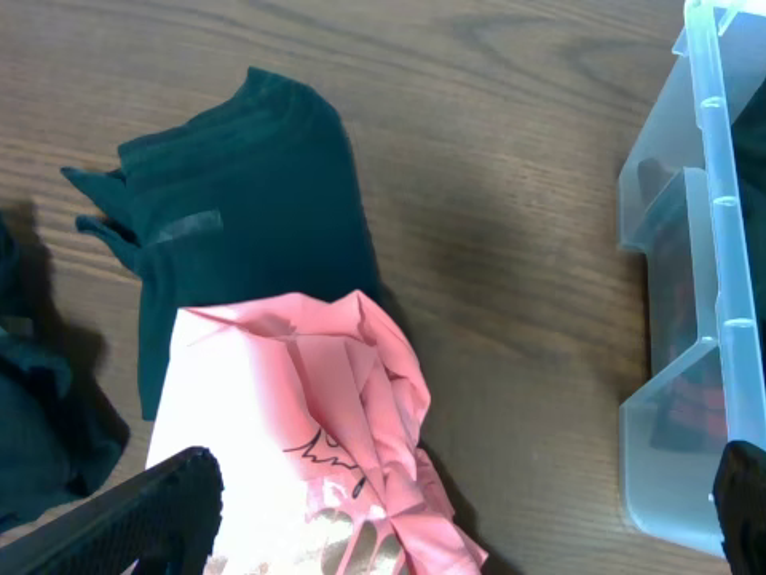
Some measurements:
Q: Fingertips to the dark teal garment at (227,198), what's the distance? Roughly is fine.
A: 24 centimeters
Q: The gripper must shift which way to line up with the unpacked pink garment at (296,392), left or right?
A: left
Q: Depth of the unpacked pink garment at (296,392) from the viewer? Roughly is fine.
A: 21 centimeters
